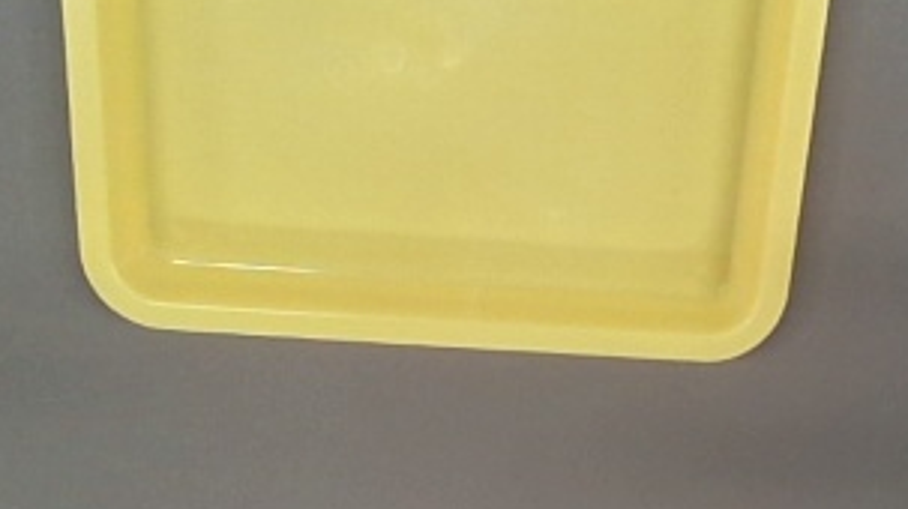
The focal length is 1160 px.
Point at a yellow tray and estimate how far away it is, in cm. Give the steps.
Pixel: (442, 37)
Endpoints: (64, 12), (817, 78)
Size in pixels = sqrt((817 - 64)^2 + (78 - 12)^2) = 756 px
Physical size ≈ 33.2 cm
Depth = focal length * physical size / size in pixels = 1160 * 33.2 / 756 = 50.9 cm
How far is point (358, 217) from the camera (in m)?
0.564
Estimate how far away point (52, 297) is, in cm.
57.2
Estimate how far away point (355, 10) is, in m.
0.531
